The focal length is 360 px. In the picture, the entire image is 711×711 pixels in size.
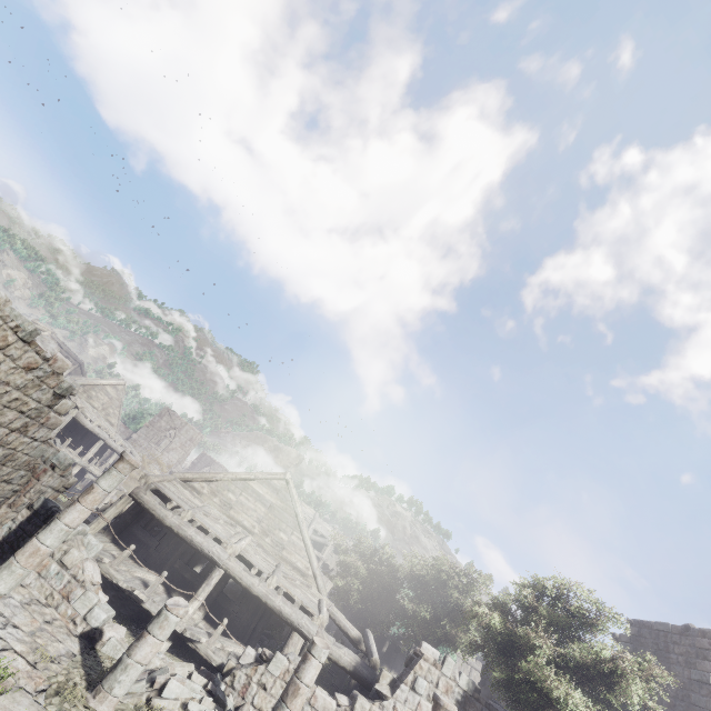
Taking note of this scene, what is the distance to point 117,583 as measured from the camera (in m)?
11.9

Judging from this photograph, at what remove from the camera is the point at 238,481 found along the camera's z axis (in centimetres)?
1689

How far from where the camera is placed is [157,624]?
8.20 metres

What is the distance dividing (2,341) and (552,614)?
18.5 metres

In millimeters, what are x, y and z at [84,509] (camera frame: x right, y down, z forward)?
(-6789, 3861, 8922)

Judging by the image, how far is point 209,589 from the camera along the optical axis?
41.2 feet

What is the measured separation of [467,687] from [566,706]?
9.06ft

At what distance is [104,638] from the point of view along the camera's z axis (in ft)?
32.2

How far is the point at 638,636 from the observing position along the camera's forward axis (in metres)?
17.8

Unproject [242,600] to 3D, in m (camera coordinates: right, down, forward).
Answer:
(-4.60, 9.99, 14.50)

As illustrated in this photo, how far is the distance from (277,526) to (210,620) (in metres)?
4.05

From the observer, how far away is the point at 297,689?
319 inches

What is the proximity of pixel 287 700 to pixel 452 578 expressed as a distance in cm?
1778

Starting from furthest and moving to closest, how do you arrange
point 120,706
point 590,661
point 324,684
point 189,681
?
point 324,684
point 590,661
point 189,681
point 120,706

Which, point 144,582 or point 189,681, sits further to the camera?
point 144,582

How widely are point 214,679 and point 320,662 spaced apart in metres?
3.74

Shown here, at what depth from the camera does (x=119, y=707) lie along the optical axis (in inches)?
304

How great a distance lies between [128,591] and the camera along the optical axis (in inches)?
468

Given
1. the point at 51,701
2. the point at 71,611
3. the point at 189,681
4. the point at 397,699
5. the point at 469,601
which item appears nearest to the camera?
the point at 51,701

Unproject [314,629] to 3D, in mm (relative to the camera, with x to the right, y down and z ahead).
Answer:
(-1455, 9828, 12758)

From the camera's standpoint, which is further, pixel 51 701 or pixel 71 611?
pixel 71 611

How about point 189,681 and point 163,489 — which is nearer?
point 189,681

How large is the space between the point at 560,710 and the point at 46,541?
14960mm
